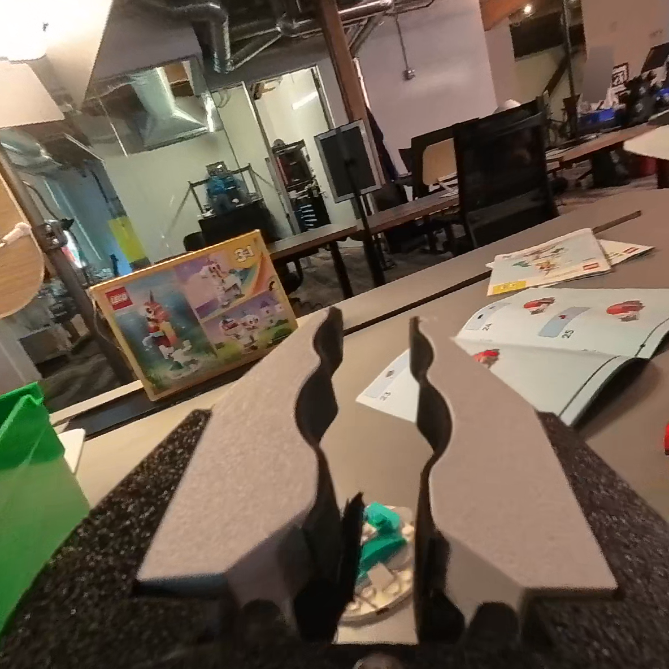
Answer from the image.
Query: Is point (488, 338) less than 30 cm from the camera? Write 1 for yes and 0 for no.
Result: 0
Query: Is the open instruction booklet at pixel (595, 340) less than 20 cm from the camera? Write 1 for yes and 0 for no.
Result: 0
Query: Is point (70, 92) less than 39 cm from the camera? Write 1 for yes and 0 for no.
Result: 0
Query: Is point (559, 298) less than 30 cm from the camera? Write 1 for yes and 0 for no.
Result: 0
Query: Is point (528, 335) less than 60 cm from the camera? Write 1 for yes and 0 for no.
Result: 1
